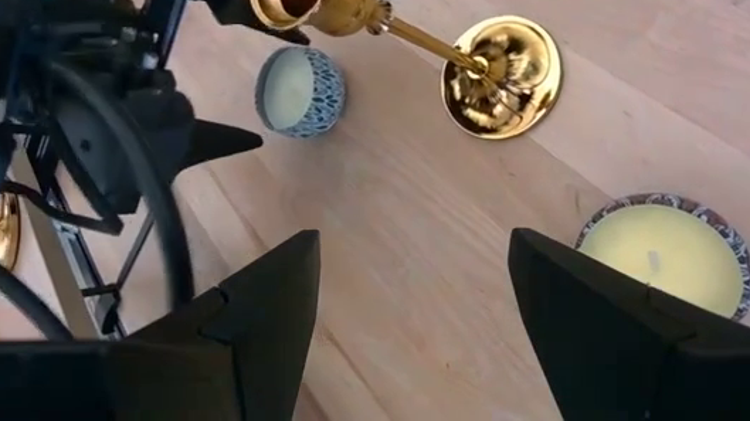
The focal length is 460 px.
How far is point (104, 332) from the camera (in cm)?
51.6
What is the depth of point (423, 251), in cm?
27.9
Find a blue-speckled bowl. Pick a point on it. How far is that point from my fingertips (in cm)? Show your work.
Where the fingertips would meet: at (413, 246), depth ≈ 10.9 cm
Blue-speckled bowl: at (321, 115), depth ≈ 30.7 cm
Forward = object depth - fingertip depth = 30.7 - 10.9 = 19.8 cm
Right of the fingertips ≈ -4.3 cm
Down from the fingertips ≈ -5.4 cm
Straight-line distance = √(forward² + right² + down²) = √(19.8² + (-4.3)² + (-5.4)²) = 21.0 cm
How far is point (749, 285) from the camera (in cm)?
16.2
